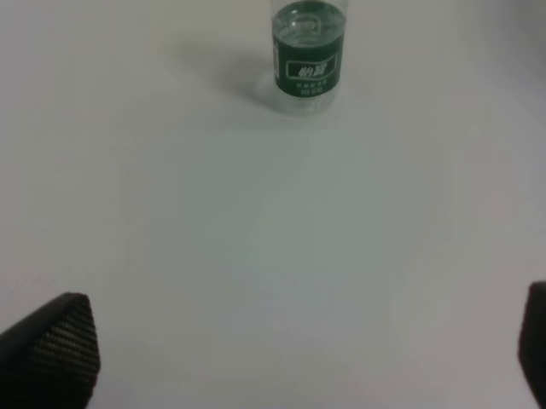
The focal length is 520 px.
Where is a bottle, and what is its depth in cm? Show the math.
Location: (309, 55)
Edges: (274, 57), (341, 57)
Size in the image = 341 - 274 = 67 px
Real size ≈ 5.6 cm
Depth = focal length · real size / size in the image = 520 · 5.6 / 67 = 43.5 cm
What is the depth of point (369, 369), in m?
0.33
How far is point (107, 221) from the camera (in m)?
0.40
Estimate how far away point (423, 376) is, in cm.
32.6
